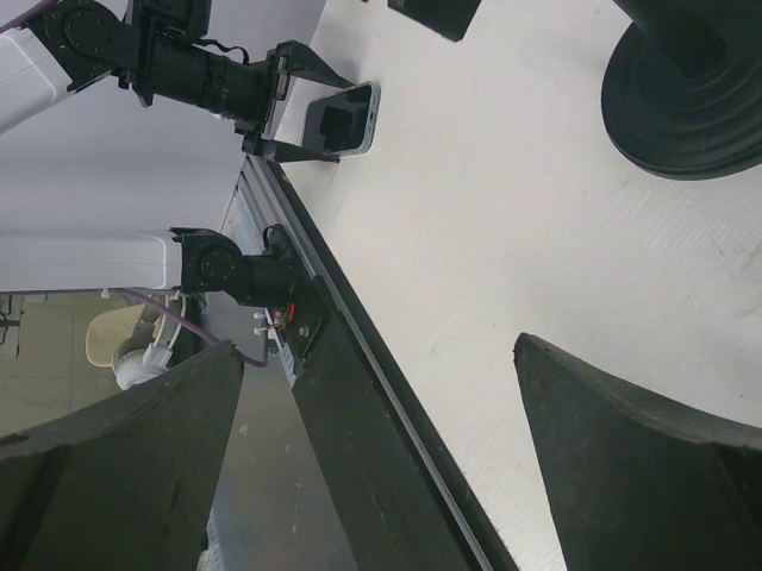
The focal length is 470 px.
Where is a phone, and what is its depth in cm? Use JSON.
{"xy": [339, 125], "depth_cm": 52.9}
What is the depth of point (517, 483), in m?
0.31
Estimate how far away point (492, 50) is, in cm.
36.9
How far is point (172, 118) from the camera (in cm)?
70.6
